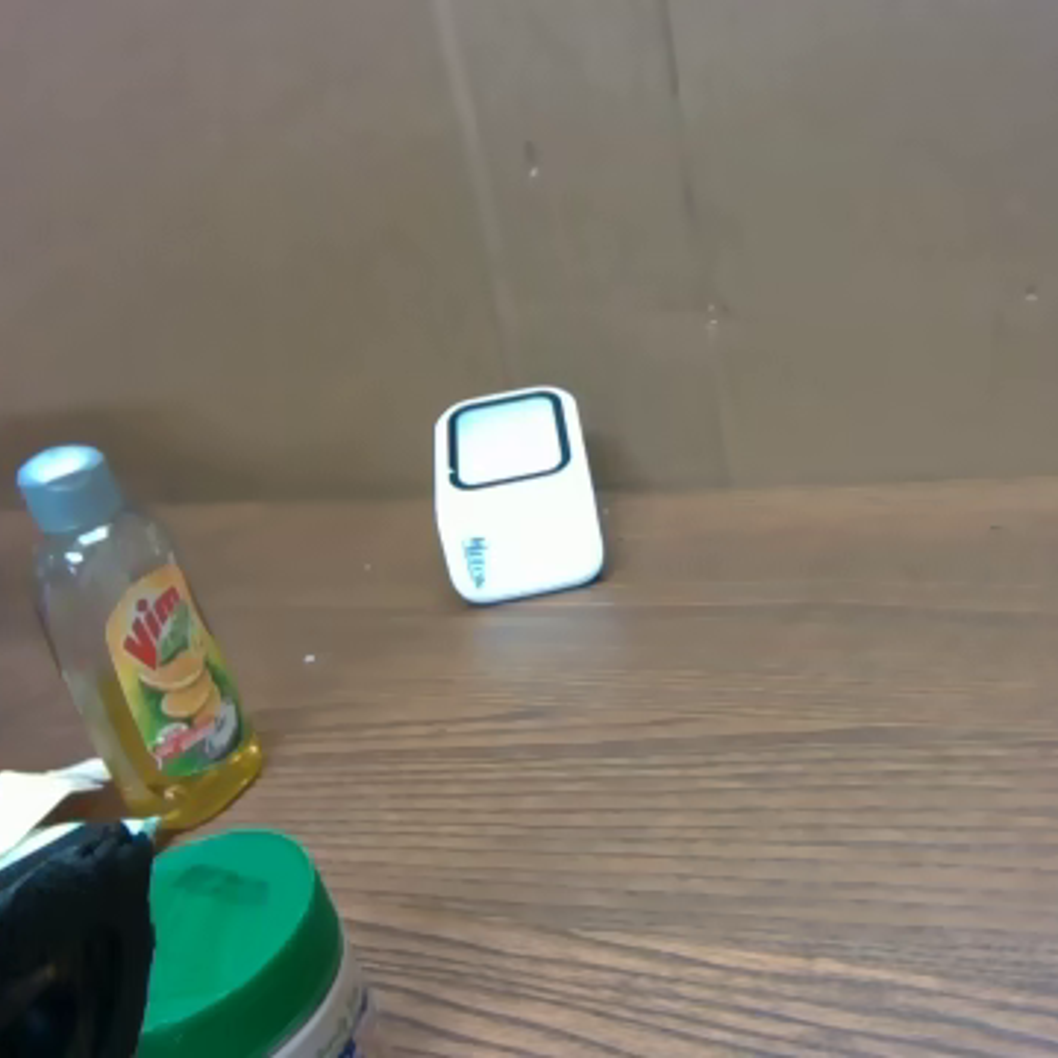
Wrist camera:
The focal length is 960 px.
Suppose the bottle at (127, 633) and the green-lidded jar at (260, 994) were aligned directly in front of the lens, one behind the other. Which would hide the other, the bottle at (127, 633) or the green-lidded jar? the green-lidded jar
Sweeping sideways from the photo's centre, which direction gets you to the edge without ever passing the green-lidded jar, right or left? right
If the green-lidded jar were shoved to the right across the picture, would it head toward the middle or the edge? the middle
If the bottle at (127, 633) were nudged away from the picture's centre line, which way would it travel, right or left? left
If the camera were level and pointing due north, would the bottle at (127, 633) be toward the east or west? west
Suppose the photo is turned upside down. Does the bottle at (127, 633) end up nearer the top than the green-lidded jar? no
